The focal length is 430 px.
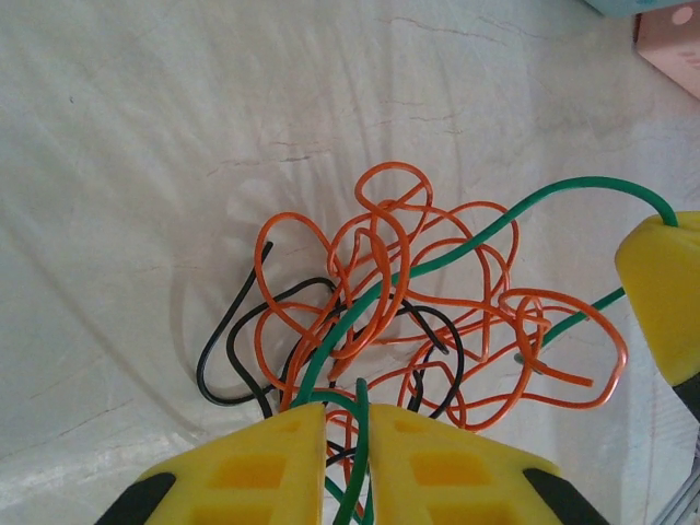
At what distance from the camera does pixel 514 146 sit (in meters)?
0.193

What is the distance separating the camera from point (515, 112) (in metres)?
0.190

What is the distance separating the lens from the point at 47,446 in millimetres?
97

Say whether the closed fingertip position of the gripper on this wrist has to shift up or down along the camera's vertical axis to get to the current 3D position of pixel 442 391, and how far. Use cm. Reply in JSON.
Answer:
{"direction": "down", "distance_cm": 2.0}

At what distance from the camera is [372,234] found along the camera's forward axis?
0.426 ft

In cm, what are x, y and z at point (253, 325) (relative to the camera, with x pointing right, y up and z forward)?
(-2.6, -1.8, 12.5)

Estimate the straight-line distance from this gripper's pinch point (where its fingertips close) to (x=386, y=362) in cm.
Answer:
7.1

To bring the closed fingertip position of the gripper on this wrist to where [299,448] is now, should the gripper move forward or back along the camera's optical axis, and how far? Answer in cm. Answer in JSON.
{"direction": "back", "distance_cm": 2.2}

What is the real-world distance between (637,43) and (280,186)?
0.256 meters

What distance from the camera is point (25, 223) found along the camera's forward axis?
8.9 centimetres

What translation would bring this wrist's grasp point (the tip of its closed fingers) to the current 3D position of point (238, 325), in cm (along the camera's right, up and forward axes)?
(-3.1, 1.8, 3.0)

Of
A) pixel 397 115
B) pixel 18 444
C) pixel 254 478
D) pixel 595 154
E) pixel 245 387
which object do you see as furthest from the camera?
pixel 595 154

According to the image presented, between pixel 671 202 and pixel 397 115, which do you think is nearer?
pixel 397 115

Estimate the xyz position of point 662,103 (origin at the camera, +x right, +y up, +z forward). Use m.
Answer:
(0.222, 0.112, 0.296)

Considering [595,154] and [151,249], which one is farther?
[595,154]

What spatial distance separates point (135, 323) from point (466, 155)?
0.135 metres

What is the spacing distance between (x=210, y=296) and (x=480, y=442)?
77mm

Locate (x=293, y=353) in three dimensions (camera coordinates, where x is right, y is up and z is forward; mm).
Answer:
(-15, -28, 133)

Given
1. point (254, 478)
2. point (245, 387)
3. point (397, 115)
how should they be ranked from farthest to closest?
1. point (397, 115)
2. point (245, 387)
3. point (254, 478)

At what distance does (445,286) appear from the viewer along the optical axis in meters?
0.178

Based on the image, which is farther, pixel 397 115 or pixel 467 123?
pixel 467 123

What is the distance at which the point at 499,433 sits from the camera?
22.3cm

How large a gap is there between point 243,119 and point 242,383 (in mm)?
74

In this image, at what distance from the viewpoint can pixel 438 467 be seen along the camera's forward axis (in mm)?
72

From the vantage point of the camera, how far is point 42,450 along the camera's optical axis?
0.097 m

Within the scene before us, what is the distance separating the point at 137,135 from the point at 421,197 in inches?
3.89

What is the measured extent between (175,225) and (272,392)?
59 mm
